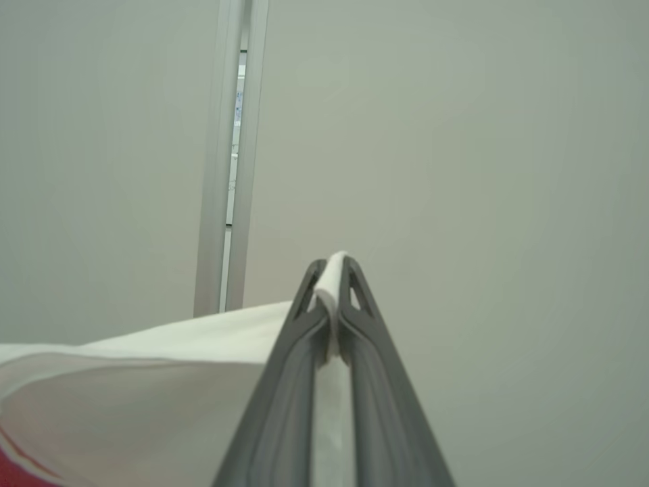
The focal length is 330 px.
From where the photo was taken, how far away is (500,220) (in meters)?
0.508

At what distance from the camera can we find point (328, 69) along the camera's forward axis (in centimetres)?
53.8

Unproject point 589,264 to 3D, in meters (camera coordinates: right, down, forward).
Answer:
(0.395, 0.032, 0.493)

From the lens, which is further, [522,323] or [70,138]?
[70,138]

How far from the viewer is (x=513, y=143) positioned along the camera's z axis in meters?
0.504

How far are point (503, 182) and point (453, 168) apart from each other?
78mm

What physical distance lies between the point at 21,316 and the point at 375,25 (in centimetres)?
80.1

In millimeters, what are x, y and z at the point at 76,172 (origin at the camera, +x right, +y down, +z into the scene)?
(-445, -127, 586)

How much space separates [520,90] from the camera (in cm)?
50.2

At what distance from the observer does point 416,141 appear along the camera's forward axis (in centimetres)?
52.3

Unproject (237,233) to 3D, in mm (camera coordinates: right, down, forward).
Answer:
(-147, -17, 564)

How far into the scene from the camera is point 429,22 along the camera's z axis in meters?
0.517

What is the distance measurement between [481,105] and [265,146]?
1.131 feet

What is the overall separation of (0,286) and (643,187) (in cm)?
109.4

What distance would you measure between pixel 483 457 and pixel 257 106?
0.654 m

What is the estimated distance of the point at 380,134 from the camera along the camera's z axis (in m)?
0.529

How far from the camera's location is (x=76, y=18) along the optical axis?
0.579 meters

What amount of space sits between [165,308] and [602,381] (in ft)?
2.297

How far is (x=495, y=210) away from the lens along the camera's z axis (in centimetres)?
50.9

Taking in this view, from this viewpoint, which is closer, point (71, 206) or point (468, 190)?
point (468, 190)

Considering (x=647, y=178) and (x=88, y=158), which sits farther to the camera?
(x=88, y=158)
